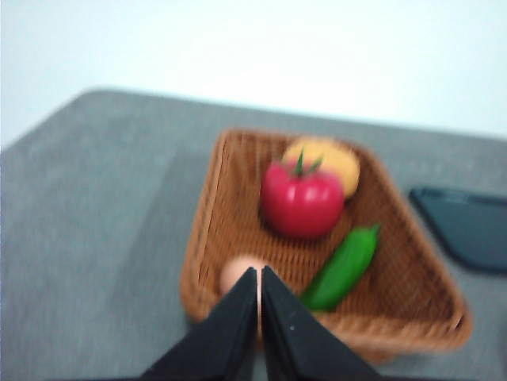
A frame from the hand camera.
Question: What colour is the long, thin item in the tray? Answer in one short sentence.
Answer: It is green.

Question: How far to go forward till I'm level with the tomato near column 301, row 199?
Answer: Around 200 mm to go.

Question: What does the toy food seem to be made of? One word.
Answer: Plastic

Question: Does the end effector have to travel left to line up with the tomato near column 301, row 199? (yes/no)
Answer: No.

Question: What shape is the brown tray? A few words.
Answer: Rectangular with rounded corners

